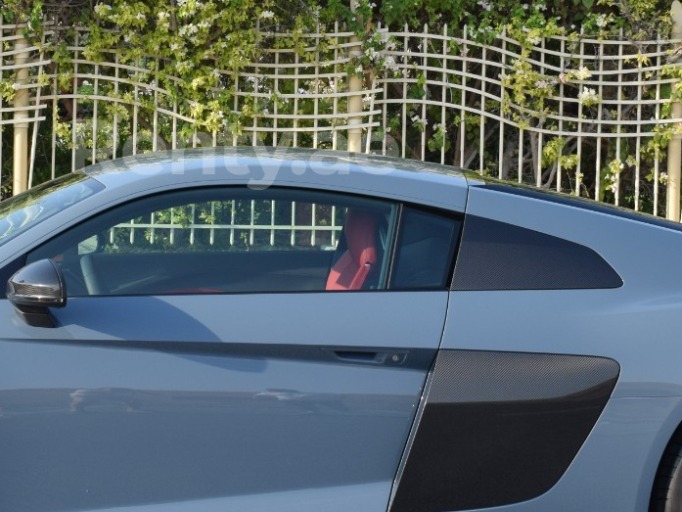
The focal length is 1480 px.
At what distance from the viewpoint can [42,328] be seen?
4.18 m

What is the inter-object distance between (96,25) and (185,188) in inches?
315

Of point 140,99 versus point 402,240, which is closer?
point 402,240

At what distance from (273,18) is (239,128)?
971 mm

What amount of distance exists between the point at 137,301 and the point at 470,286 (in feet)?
3.19

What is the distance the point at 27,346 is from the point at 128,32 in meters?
8.29

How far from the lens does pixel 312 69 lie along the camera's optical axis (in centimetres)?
1259

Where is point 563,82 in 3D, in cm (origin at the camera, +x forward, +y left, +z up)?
(1277, -190, 149)

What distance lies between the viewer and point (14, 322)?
13.8ft

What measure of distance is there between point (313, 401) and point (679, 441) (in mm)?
1081

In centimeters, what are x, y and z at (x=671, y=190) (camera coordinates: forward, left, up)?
(1303, -285, 58)

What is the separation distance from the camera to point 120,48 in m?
12.2

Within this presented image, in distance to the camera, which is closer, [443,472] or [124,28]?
[443,472]

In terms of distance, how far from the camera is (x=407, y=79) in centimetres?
1245

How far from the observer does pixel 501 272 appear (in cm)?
442

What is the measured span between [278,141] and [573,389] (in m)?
8.75

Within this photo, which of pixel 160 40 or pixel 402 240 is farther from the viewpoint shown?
pixel 160 40

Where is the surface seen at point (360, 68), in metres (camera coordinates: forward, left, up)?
(12.42, -0.17, 1.58)

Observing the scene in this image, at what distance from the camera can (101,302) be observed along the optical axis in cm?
426

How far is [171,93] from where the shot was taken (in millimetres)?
12177

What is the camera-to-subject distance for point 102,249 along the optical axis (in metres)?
4.42
